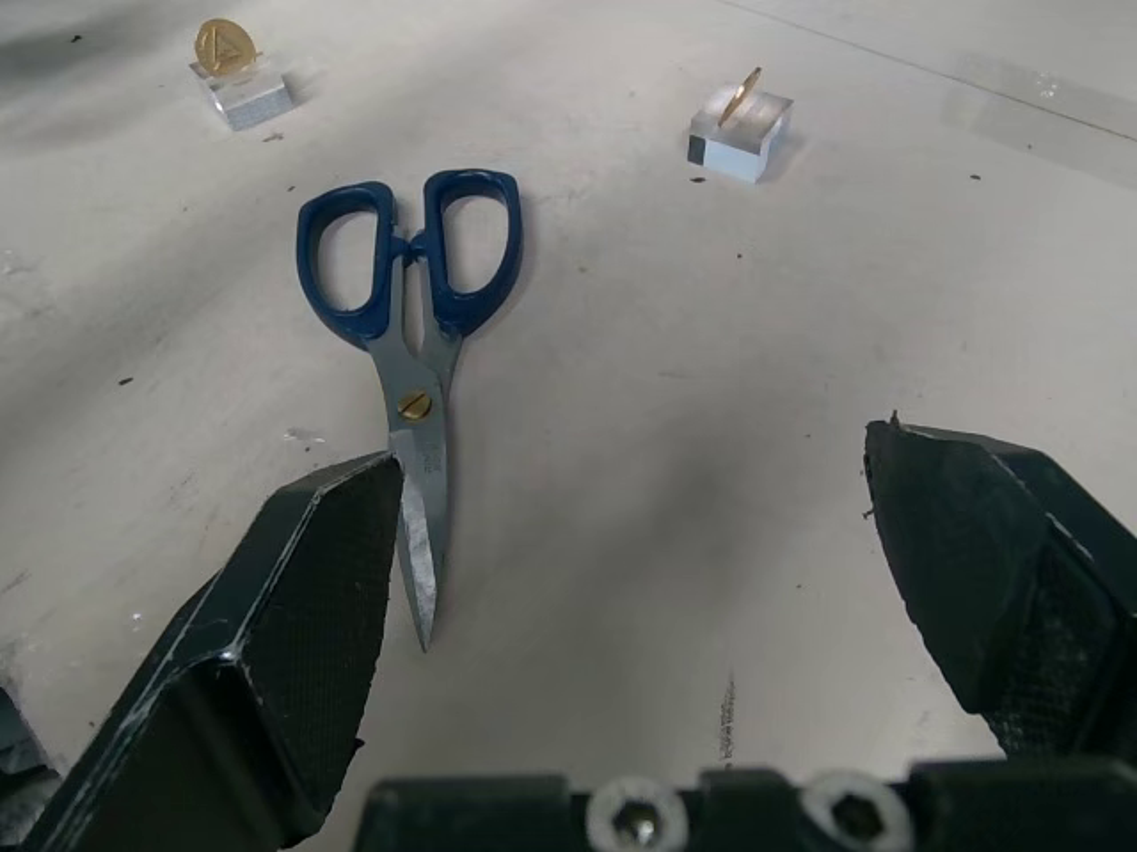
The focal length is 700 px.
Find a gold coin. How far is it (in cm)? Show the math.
Location: (222, 45)
Edges: (197, 58), (246, 33)
Span in the image = √((246 - 197)² + (58 - 33)²) = 55 px
Actual span ≈ 2.1 cm
Depth = focal length · actual span / span in the image = 700 · 2.1 / 55 = 26.7 cm
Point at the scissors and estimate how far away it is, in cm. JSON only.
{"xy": [416, 380], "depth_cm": 21.0}
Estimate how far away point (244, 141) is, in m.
0.284
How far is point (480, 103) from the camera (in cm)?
29.4
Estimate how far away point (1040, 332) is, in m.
0.219
